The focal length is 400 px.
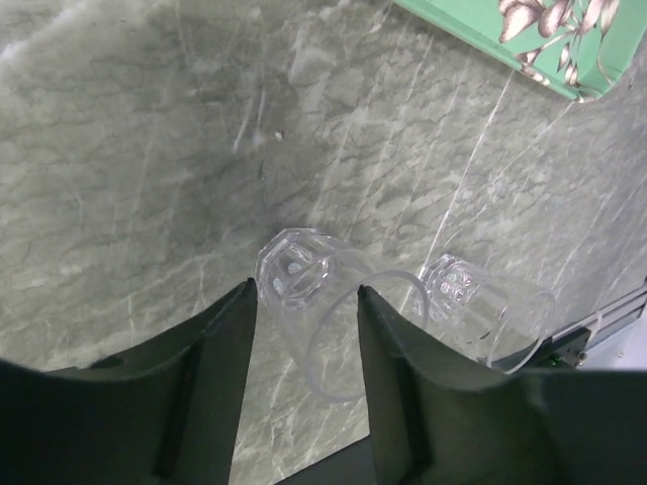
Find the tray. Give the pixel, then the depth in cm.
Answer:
(526, 30), 23.4 cm

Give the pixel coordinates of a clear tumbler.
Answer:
[304,278]

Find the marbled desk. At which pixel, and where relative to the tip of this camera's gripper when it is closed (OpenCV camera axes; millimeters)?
(153, 152), offset (-62, -55, 9)

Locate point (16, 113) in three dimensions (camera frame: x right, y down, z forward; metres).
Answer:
(-0.102, -0.044, 0.131)

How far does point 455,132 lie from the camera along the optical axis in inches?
9.60

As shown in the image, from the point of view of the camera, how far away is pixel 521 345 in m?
0.428

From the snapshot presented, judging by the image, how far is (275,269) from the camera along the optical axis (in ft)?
0.698

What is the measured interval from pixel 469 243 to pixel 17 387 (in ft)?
0.972

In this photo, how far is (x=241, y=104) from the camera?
0.169 meters

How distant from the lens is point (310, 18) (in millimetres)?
170

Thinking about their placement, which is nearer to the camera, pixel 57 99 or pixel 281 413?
pixel 57 99

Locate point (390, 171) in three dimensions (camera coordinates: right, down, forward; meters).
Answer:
(0.040, -0.043, 0.229)

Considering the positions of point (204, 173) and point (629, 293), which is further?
point (629, 293)

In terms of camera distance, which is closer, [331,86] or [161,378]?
[161,378]

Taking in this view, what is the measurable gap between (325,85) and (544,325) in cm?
38.9

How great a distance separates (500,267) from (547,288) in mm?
106

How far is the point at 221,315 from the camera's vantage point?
0.107 meters

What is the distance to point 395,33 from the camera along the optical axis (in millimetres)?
194

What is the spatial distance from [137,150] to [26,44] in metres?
0.045

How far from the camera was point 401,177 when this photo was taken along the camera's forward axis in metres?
0.235
